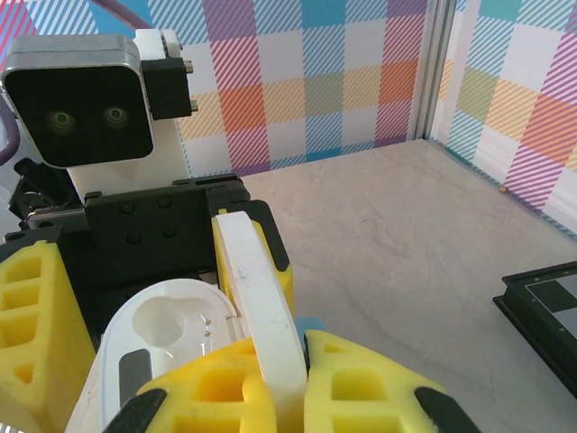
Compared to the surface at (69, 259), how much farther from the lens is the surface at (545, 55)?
roughly 39.6cm
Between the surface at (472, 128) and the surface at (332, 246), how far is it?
roughly 41.3cm
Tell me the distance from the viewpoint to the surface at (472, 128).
roughly 71.2cm
